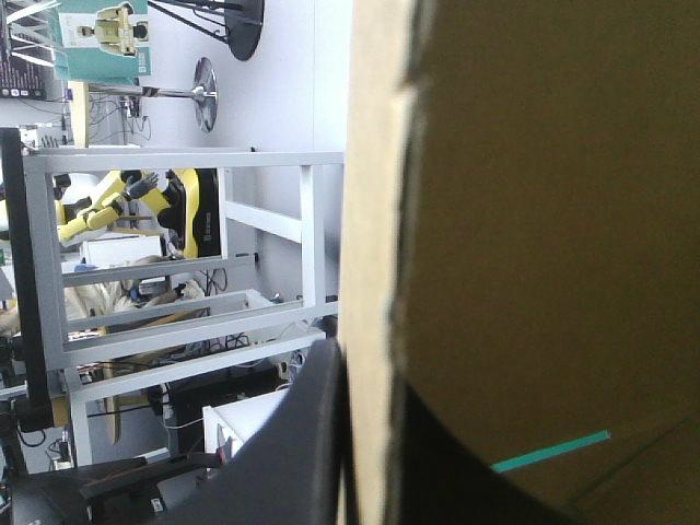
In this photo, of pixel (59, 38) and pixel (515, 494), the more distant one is pixel (59, 38).
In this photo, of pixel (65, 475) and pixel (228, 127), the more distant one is pixel (228, 127).
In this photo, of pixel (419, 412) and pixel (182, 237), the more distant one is pixel (182, 237).
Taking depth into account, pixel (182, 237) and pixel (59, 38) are 1.27 metres apart.
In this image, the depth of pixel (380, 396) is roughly 0.09 metres.
